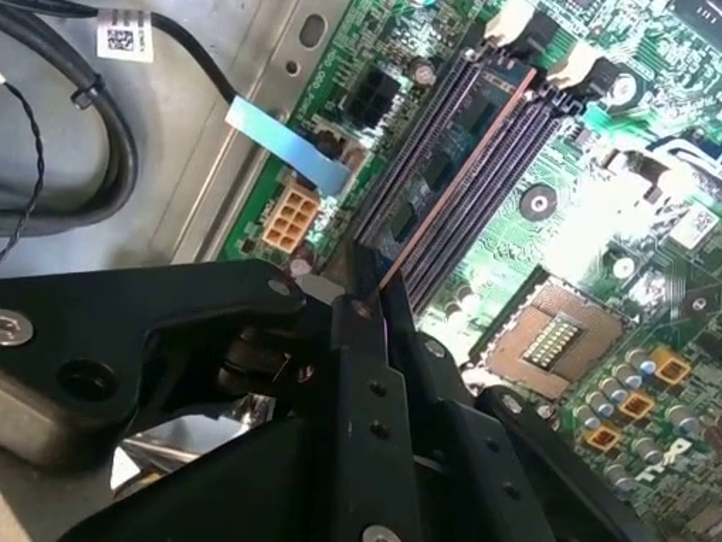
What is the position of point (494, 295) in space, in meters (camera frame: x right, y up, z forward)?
(0.045, -0.009, 0.193)

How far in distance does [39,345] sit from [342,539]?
44mm

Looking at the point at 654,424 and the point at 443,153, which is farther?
the point at 654,424

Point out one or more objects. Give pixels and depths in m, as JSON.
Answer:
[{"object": "ram", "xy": [437, 170], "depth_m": 0.167}]

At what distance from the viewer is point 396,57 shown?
0.513 feet

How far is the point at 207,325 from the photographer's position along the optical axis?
9.3 centimetres

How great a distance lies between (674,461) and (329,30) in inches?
8.60

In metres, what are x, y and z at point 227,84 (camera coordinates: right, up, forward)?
(-0.036, 0.050, 0.151)

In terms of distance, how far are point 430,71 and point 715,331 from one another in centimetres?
14.6

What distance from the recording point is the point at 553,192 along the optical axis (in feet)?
0.586

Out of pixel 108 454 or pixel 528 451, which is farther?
pixel 528 451

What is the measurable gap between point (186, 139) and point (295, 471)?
12.8 centimetres

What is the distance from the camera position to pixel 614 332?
0.665ft

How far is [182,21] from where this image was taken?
0.161 metres

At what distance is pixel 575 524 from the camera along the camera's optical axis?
0.093 m

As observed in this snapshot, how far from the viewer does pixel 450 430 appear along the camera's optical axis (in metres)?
0.092

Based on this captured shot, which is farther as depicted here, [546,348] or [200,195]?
[546,348]

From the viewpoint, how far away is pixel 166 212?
184mm
